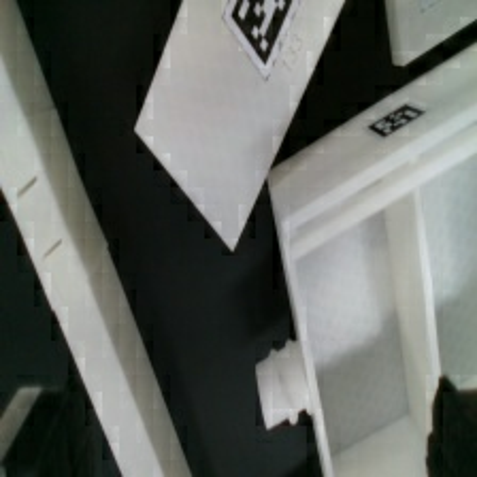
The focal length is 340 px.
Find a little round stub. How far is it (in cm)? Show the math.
Position in the image: (284, 390)
Endpoints: (259, 388), (305, 380)
Size in pixels = sqrt((305 - 259)^2 + (388 - 380)^2) = 47 px
Actual size: about 2.4 cm
Distance = focal length * actual size / size in pixels = 340 * 2.4 / 47 = 17.4 cm
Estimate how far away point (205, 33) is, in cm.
15.4
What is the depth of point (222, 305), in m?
0.21
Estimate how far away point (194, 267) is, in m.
0.20
